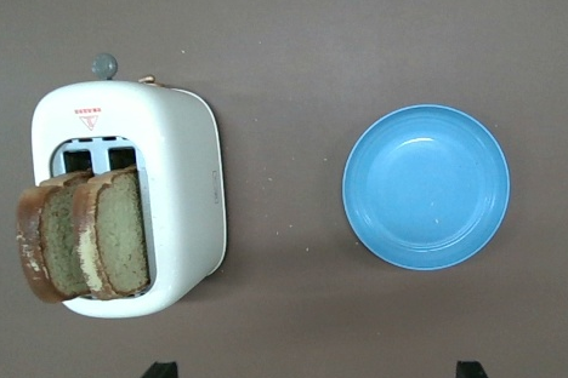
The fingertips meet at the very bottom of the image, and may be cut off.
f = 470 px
Relative to the end effector, the brown bread slice seen at column 44, row 213 falls on the left.
For pointing at the brown bread slice seen at column 44, row 213, the required shift in the wrist image is up.
The gripper's remaining advance to be level with the brown bread slice seen at column 44, row 213 is 0.202 meters.
Expressed in the hand's own frame, the displacement to the blue plate seen at column 426, row 173 is 0.104 meters right, 0.052 meters up and 0.416 meters forward.
